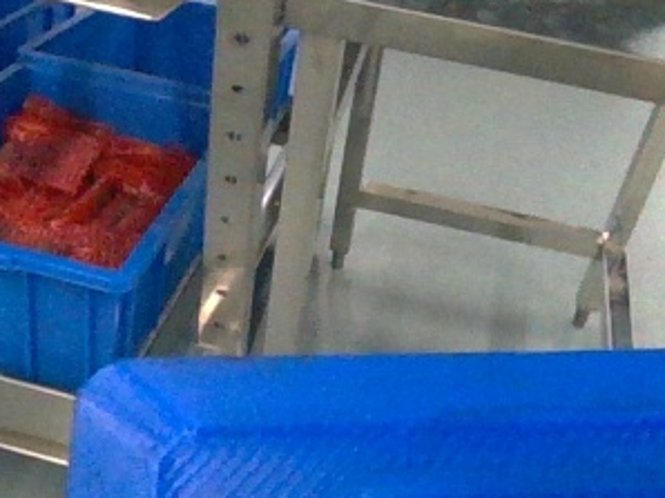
Question: Based on this photo, what's the distance between the spot at pixel x=358, y=193 and the spot at pixel x=654, y=481? Answer in inches. Digits only.
Answer: 60.4

Question: Between the spot at pixel x=654, y=481 and the spot at pixel x=585, y=59, which is further from where the shot was taken?
Answer: spot at pixel x=585, y=59

Question: Report the point-to-point distance between the spot at pixel x=59, y=222 and the spot at pixel x=59, y=204. Answer in inches. Digits only.
Answer: 2.8

Question: Which one is more in the foreground, the spot at pixel x=235, y=376 or the spot at pixel x=358, y=193?
Answer: spot at pixel x=235, y=376

Question: the depth at the spot at pixel x=59, y=204? Answer in inches. Digits only.
Answer: 44.8

Question: Need depth of the spot at pixel x=59, y=222 from the camera. Answer in inches. Digits only.
Answer: 42.3

Question: Find the real distance, not the image one, between the spot at pixel x=148, y=418 and the spot at pixel x=585, y=59. Answer in inches. Digits only.
Answer: 29.6

